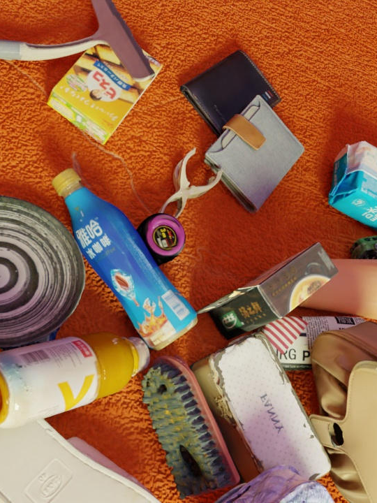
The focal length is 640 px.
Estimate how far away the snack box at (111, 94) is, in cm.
79.2
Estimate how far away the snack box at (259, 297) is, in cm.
71.9
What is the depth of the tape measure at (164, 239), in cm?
74.0
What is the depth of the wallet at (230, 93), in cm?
86.8
